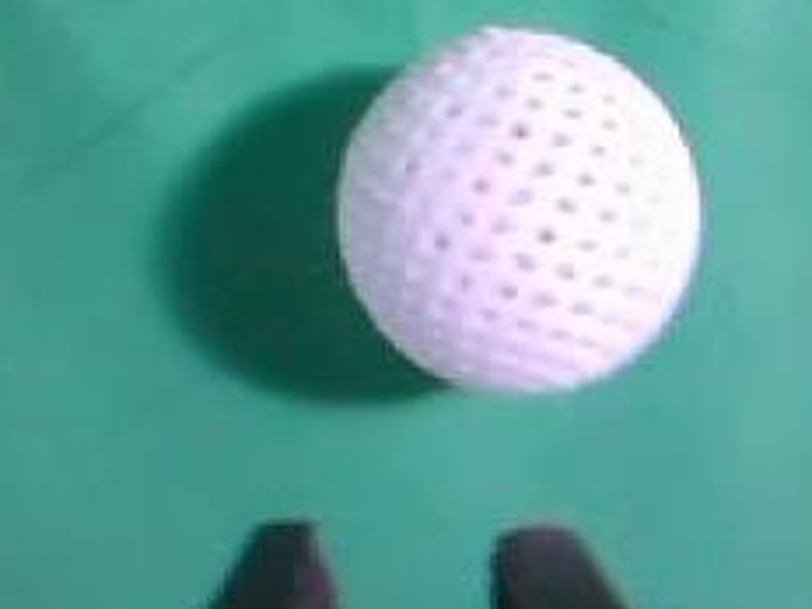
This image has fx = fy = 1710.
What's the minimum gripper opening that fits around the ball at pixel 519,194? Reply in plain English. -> The width of the ball at pixel 519,194 is 4.0 cm.
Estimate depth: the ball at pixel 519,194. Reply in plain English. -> The z-distance from the camera to the ball at pixel 519,194 is 17.6 cm.
